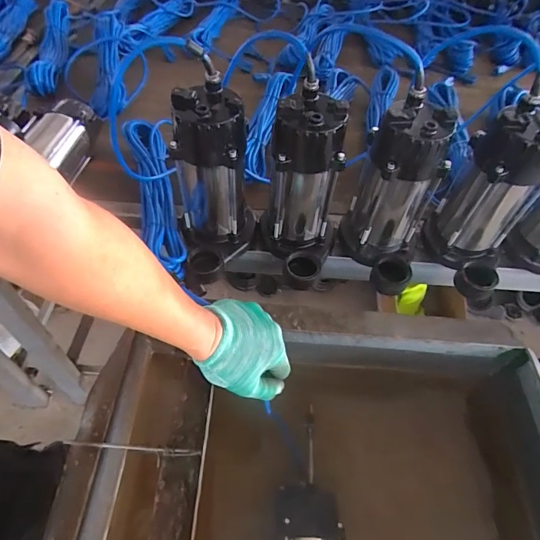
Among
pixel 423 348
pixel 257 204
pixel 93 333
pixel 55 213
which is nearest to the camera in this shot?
pixel 55 213

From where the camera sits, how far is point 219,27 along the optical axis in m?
1.08

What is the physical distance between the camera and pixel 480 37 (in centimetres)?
101.8

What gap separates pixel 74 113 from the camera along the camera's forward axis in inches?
27.93

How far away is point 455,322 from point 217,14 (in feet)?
3.32

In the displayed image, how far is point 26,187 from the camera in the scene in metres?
0.23

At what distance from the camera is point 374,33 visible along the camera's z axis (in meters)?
0.99

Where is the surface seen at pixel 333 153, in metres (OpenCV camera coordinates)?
(0.079, -0.145, 0.484)

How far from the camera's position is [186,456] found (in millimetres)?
435

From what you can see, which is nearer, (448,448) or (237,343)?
(237,343)

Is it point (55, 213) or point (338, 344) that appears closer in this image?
point (55, 213)

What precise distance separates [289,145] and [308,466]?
459mm

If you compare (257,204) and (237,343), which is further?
(257,204)

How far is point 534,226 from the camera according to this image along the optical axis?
2.007 ft

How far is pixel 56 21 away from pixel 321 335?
100.8 centimetres

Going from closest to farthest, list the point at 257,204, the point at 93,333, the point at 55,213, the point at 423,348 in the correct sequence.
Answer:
the point at 55,213
the point at 423,348
the point at 257,204
the point at 93,333

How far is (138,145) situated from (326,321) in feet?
1.51

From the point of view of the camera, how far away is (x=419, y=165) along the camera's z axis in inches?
18.28

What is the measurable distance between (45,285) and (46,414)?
3.814 ft

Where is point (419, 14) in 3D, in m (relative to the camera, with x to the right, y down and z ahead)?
(0.432, -0.739, 1.126)

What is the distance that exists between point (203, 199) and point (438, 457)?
530 mm

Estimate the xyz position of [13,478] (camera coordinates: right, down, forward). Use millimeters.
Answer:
(-330, 268, 501)

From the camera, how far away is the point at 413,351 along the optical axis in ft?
1.89
